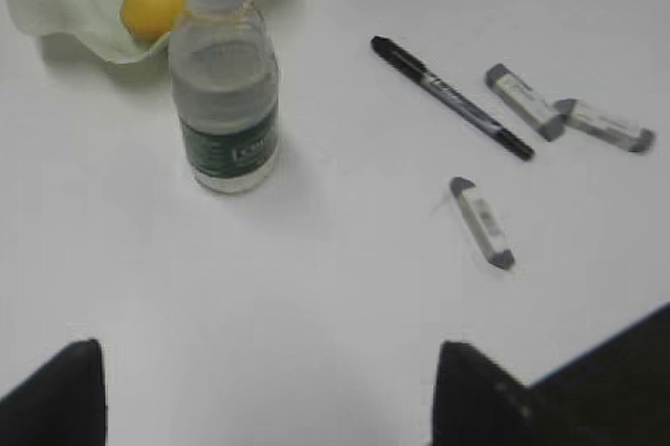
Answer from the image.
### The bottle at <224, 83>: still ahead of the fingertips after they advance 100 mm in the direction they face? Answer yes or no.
yes

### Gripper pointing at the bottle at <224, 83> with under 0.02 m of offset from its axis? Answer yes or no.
no

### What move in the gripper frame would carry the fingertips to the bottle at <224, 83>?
19 mm left; 24 mm up; 219 mm forward

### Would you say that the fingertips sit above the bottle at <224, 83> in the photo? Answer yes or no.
no

